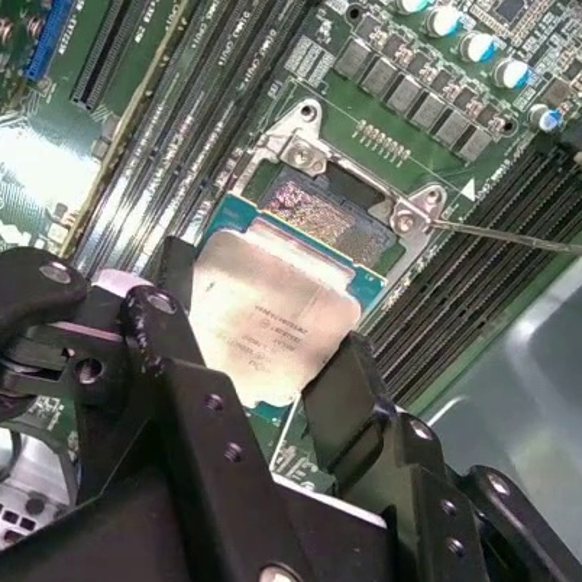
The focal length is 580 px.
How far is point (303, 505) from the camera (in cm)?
8.9
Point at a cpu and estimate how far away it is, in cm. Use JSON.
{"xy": [268, 326], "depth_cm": 15.0}
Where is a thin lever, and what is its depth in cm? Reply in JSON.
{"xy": [514, 236], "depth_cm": 21.6}
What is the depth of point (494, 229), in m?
0.215
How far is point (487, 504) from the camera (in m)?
0.111
